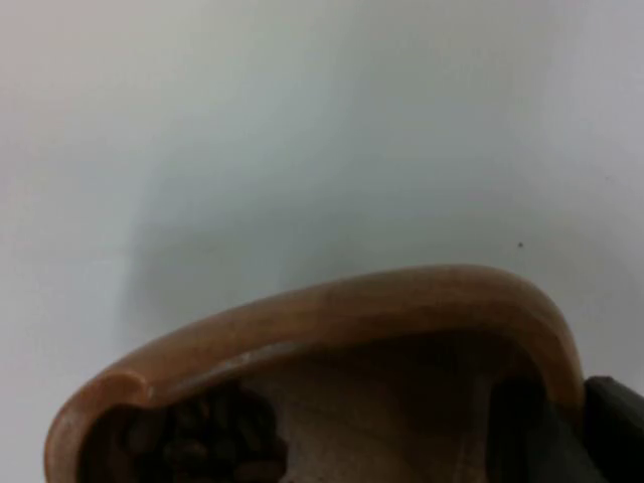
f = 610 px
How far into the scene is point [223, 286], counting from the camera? 6.3 inches.
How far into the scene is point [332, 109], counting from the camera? 6.3 inches.
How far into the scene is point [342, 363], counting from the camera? 4.7 inches.
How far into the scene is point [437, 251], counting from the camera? 6.4 inches.
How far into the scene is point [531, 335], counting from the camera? 3.9 inches.
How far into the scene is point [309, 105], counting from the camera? 6.3 inches.
